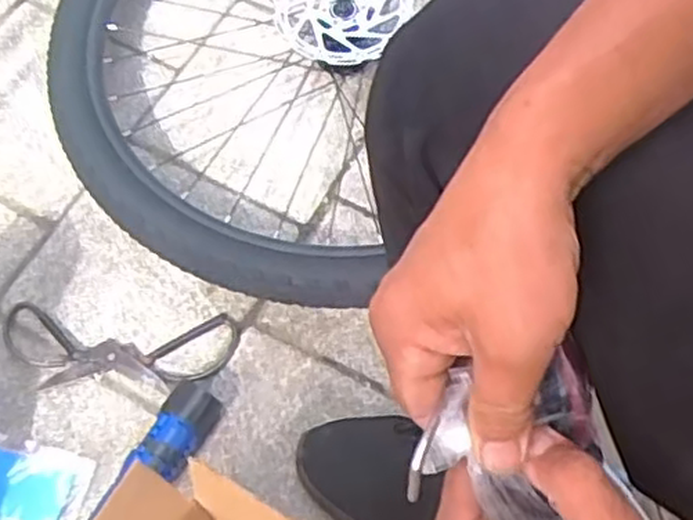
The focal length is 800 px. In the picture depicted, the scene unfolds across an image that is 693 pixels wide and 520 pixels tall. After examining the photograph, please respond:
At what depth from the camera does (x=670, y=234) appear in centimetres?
36.8

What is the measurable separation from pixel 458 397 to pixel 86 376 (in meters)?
0.559

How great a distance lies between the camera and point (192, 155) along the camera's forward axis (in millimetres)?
896

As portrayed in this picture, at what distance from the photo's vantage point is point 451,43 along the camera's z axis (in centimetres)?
42.9

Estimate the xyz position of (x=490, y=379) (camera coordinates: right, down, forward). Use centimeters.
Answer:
(5.9, 4.9, 33.0)

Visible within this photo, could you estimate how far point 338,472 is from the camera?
733mm

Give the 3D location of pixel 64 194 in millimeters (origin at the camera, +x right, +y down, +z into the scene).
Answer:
(-321, -75, 895)

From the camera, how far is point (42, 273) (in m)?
0.852

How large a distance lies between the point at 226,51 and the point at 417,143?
0.594 meters

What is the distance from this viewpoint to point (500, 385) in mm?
331

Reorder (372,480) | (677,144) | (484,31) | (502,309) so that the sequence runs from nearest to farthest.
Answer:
(502,309) < (677,144) < (484,31) < (372,480)

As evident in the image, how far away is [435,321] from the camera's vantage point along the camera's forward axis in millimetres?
335

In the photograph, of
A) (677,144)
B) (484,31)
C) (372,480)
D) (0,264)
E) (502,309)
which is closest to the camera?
(502,309)

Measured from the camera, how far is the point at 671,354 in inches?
14.79

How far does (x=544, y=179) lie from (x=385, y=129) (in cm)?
13.7

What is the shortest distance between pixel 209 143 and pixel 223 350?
238mm

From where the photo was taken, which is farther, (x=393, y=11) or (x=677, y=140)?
(x=393, y=11)

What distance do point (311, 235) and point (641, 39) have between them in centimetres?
59.2

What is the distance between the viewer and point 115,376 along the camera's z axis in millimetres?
808

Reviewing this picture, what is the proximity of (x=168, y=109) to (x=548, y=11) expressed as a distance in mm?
575

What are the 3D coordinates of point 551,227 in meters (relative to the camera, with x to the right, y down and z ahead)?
(0.080, -0.013, 0.316)

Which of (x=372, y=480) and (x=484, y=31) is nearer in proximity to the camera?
(x=484, y=31)

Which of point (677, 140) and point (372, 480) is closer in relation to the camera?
point (677, 140)
